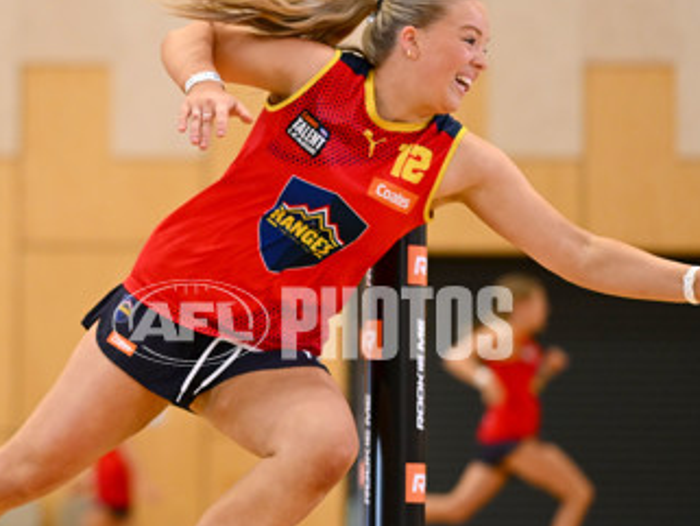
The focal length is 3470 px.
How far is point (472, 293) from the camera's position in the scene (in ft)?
77.7

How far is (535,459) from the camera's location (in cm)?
1893

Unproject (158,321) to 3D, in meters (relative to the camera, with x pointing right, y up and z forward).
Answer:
(-0.42, -0.13, 7.61)

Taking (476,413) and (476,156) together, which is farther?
(476,413)

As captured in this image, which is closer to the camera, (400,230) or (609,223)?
(400,230)

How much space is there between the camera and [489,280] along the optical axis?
23434 millimetres

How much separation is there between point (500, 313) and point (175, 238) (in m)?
15.2

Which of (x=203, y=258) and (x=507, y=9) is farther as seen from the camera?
(x=507, y=9)

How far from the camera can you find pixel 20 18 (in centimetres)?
2325

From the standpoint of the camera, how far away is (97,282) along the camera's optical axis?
2299 cm

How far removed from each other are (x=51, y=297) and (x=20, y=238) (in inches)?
18.1

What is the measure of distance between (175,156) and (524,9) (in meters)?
2.51

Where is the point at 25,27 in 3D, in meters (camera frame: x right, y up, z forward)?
(-2.17, 1.57, 23.24)

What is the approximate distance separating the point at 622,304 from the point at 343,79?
15704 mm

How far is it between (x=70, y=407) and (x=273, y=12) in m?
1.08

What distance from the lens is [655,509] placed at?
22.9 m

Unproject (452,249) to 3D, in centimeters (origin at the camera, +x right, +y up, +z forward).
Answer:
(68, 9, 2320)

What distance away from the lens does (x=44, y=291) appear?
2303 centimetres

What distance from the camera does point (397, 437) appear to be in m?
8.53

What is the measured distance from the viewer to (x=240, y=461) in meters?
22.8

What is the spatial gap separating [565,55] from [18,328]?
160 inches
